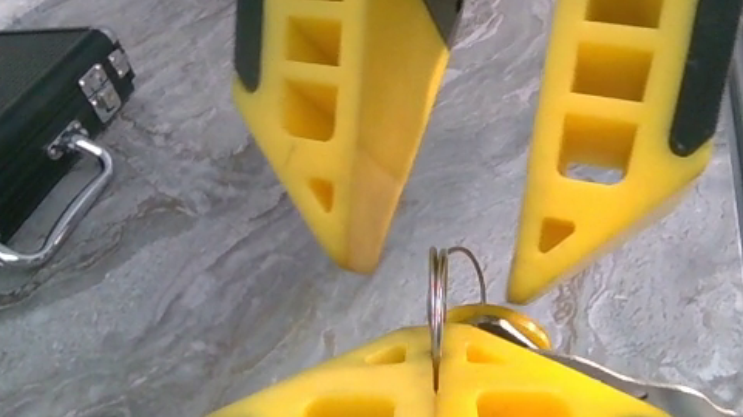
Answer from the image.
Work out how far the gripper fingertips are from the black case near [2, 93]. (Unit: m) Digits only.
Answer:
0.440
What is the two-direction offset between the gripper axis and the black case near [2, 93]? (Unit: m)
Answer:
0.296 to the left, then 0.082 down
